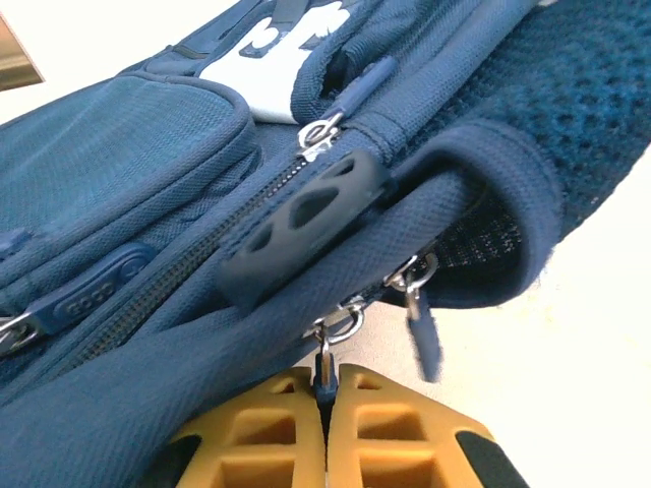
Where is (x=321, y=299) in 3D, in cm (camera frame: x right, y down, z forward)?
(0.0, 1.0, 7.2)

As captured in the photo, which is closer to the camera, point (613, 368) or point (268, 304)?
point (268, 304)

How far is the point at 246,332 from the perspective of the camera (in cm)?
7.4

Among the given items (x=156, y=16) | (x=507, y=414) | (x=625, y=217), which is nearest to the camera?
(x=507, y=414)

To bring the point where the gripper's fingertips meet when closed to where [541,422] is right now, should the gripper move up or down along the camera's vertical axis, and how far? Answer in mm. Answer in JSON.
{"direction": "down", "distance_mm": 37}

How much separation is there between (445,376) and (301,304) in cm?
12.6

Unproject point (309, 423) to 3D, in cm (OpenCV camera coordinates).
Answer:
(-0.2, 3.0, 6.7)

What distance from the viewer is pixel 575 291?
0.196 metres

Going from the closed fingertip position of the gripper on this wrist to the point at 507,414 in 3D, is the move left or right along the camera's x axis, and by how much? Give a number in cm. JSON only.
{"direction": "right", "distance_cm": 7.4}

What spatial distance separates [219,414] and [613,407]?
16.7 centimetres

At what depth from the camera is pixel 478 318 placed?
191mm

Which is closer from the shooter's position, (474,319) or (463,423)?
(463,423)

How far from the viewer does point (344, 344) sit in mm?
189

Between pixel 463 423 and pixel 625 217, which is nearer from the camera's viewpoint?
pixel 463 423

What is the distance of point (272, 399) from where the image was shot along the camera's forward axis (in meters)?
0.075

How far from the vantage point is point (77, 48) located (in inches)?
18.56

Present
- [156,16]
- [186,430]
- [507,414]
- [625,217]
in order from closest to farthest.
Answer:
[186,430], [507,414], [625,217], [156,16]

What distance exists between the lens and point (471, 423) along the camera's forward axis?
6.6 centimetres

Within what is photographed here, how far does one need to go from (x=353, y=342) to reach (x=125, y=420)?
0.132 m

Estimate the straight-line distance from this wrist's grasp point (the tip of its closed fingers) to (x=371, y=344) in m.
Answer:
0.098

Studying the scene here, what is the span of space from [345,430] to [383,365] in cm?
12.1

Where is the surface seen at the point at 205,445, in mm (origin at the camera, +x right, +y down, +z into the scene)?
(-18, 31, 61)

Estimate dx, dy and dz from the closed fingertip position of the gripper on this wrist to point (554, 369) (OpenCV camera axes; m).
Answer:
(0.099, 0.020, 0.079)

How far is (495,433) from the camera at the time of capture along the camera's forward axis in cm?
15.7

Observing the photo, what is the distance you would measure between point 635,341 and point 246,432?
0.613 feet

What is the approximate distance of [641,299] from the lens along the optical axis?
0.622ft
